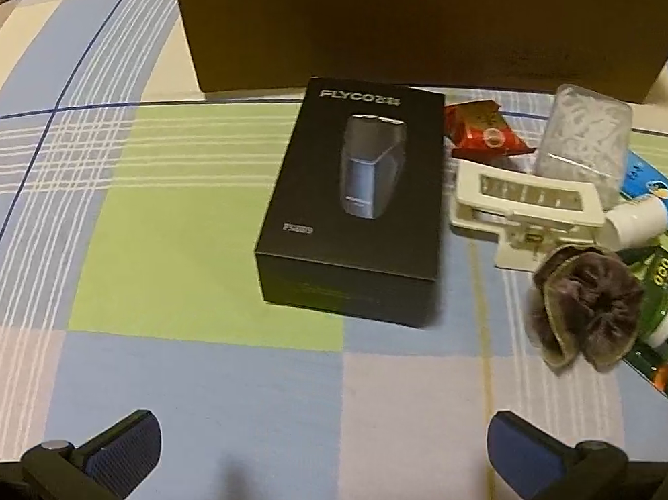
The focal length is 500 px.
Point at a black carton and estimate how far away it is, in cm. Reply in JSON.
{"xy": [355, 203], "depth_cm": 22.1}
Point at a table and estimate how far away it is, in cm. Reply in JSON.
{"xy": [66, 203], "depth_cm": 28.0}
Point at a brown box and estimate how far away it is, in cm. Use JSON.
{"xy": [435, 15], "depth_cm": 26.1}
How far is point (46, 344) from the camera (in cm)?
23.8
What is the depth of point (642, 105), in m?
0.317
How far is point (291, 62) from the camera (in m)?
0.295
